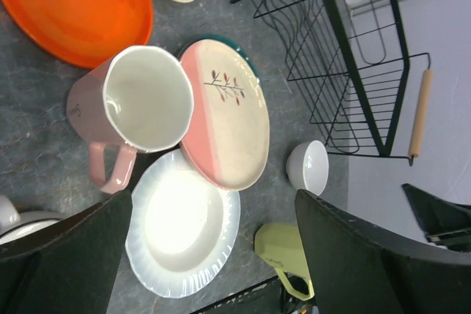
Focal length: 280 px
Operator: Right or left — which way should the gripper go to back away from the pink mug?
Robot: Right
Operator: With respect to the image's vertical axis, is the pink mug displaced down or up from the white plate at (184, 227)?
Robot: Up
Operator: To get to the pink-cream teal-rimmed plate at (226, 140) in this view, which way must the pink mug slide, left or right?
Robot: Right
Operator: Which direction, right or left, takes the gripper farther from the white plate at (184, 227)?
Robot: Right
